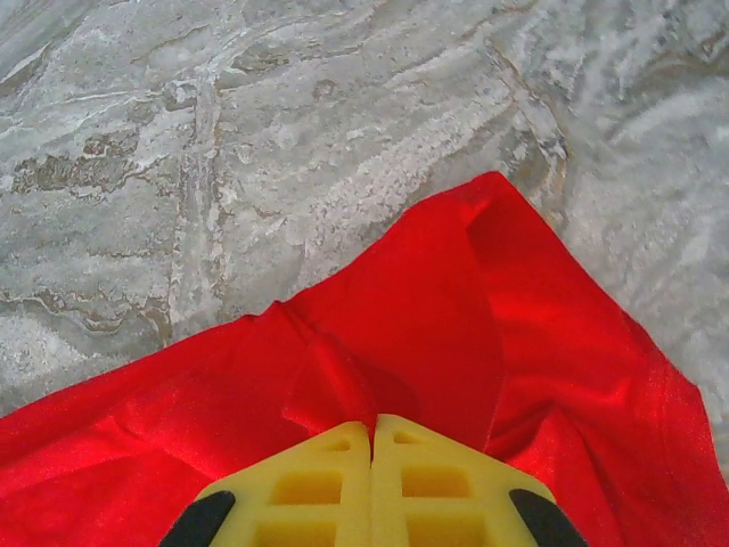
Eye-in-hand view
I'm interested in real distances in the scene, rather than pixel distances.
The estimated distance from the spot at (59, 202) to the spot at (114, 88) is 91 millimetres.
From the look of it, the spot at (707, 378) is 193 millimetres from the camera.
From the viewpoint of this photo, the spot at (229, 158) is 279 millimetres away.
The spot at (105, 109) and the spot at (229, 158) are 116 millimetres apart.
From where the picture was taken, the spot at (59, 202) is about 320 millimetres away.
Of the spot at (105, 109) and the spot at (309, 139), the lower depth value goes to the spot at (309, 139).
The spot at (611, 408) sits 192 millimetres from the camera.
